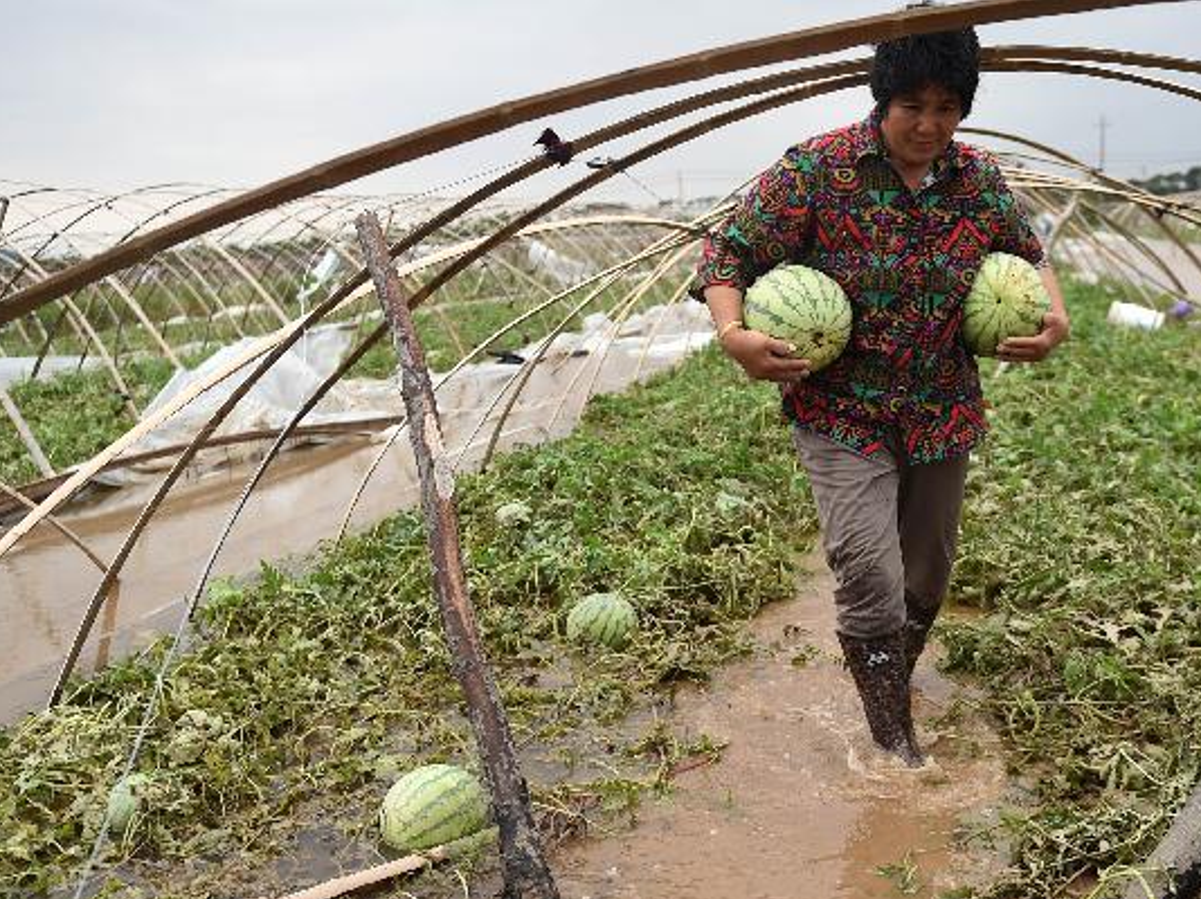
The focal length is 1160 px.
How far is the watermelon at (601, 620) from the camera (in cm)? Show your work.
Endpoints: (564, 620), (638, 620)
Physical size ≈ 32.5 cm
Size in pixels = 638 − 564 = 74 px
Depth = focal length × physical size ÷ size in pixels = 1160 × 32.5 ÷ 74 = 509.5 cm
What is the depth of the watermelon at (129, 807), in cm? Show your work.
Endpoints: (135, 772), (114, 836)
Physical size ≈ 21.5 cm
Size in pixels = √((135 − 114)² + (836 − 772)²) = 67 px
Depth = focal length × physical size ÷ size in pixels = 1160 × 21.5 ÷ 67 = 372.2 cm
